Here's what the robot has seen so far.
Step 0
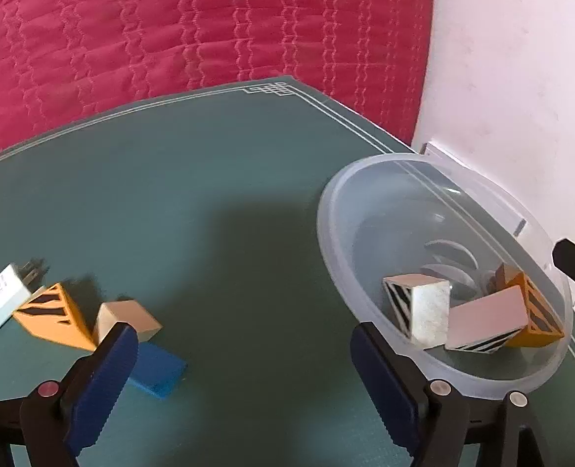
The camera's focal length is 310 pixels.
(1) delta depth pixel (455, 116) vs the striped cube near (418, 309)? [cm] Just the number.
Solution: 59.2
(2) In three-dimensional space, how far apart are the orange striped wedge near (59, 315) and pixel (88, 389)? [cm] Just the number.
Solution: 10.0
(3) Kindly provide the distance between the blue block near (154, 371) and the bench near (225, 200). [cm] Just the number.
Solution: 15.7
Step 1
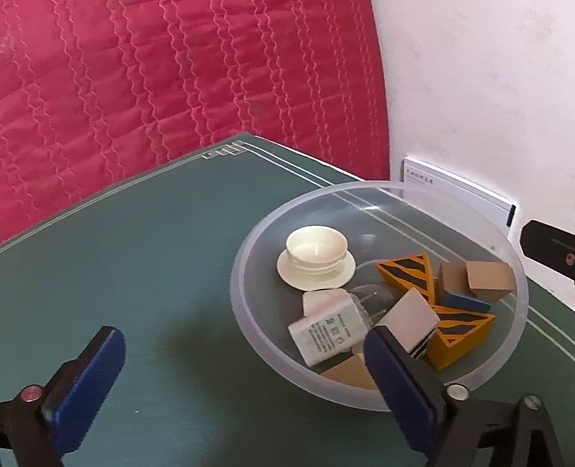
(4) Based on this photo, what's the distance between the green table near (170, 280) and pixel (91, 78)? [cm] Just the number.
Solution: 43.6
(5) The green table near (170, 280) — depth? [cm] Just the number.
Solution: 27.0
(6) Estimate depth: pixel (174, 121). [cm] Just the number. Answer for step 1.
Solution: 54.9
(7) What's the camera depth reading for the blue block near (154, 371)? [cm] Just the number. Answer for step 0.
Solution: 13.3
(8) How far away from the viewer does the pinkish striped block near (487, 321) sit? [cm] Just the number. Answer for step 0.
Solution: 15.3
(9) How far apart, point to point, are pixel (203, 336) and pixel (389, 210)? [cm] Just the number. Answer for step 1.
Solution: 21.7
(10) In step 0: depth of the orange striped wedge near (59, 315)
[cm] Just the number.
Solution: 13.0
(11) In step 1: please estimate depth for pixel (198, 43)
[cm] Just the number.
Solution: 50.3
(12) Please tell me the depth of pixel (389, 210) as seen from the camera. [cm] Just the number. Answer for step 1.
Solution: 30.6
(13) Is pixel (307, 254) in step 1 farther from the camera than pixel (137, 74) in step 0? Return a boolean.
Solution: False
